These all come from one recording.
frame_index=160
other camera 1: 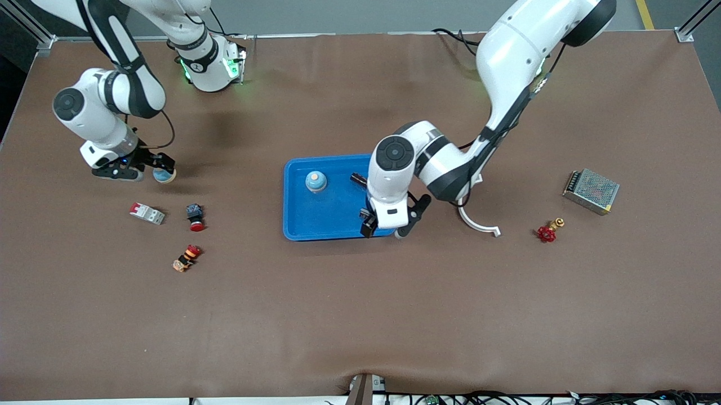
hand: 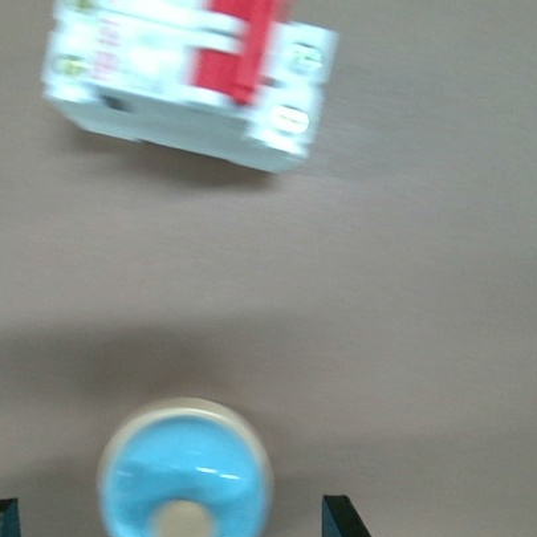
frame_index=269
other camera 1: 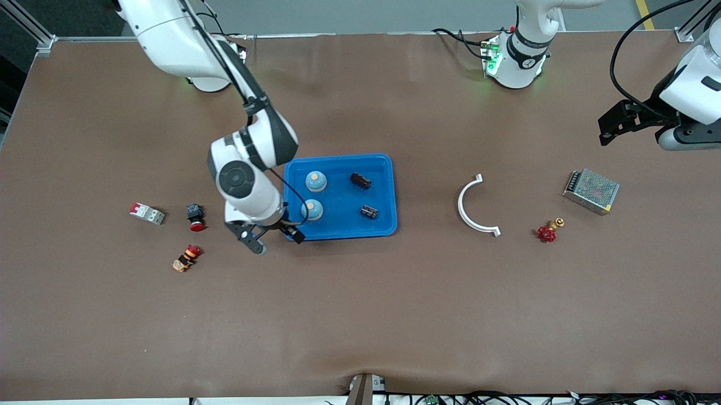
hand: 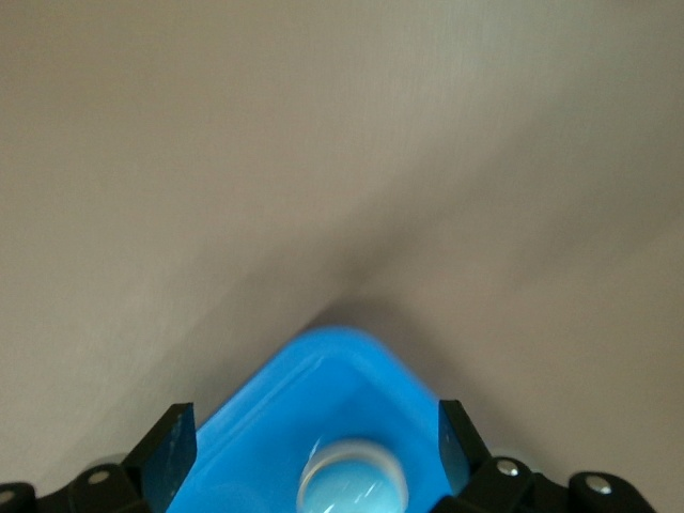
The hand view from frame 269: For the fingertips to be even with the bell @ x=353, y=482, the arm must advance 2 inches.
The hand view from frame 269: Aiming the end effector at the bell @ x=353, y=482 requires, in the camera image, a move down.
